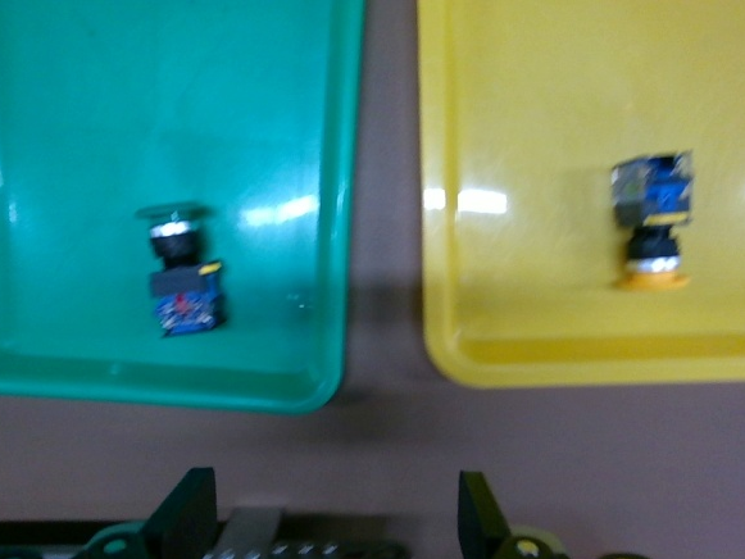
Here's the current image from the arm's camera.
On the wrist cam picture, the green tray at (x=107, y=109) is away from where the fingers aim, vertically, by one hundred sixty-seven millimetres up.
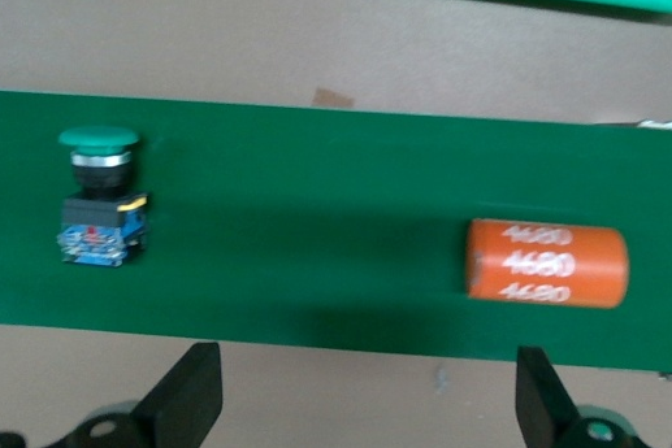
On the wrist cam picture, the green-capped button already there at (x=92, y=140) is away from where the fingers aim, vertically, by sixty-five millimetres up.
